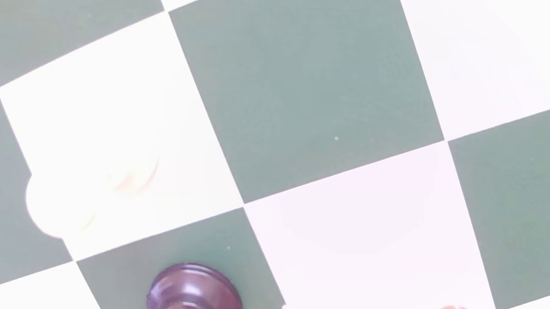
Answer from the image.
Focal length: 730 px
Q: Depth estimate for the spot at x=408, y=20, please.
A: about 117 mm
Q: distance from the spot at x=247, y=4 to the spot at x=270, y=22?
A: about 5 mm
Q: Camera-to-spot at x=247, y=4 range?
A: about 119 mm
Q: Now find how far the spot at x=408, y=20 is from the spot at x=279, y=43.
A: about 22 mm
